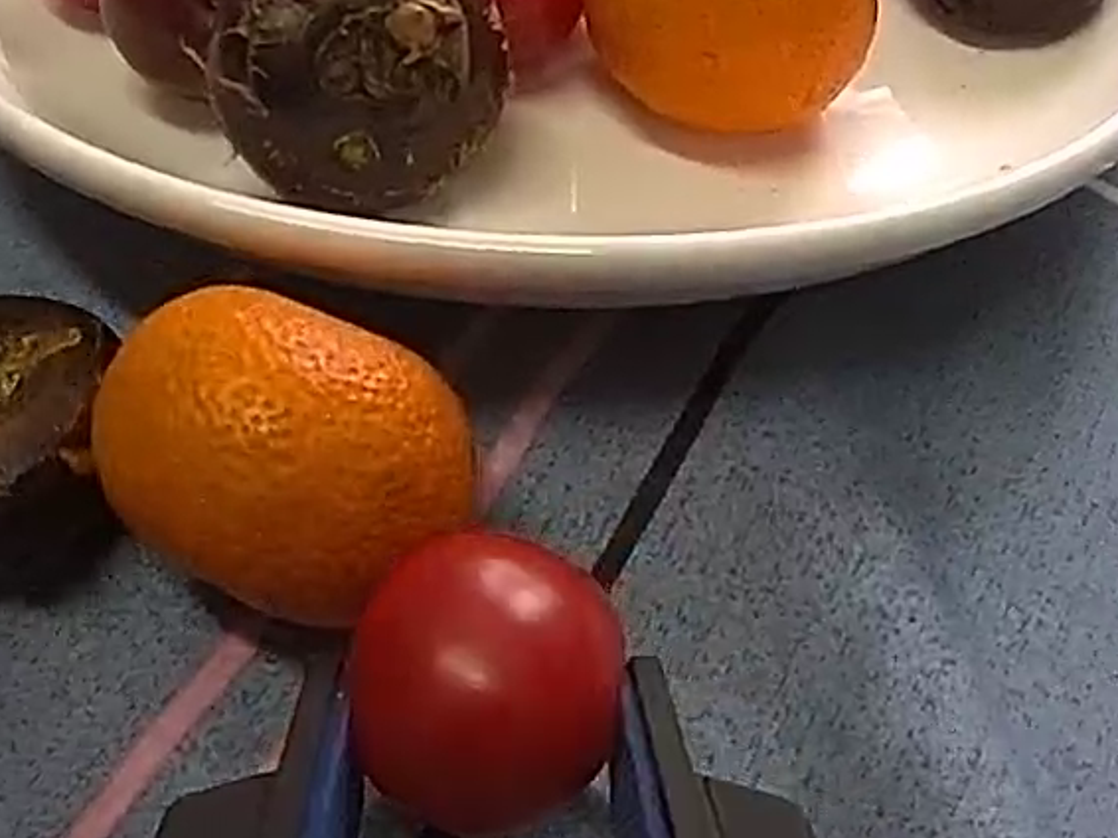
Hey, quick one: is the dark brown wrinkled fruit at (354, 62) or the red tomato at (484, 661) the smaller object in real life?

The red tomato.

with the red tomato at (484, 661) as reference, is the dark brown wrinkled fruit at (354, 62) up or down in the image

Up.

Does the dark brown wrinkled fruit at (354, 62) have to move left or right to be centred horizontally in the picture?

Right.

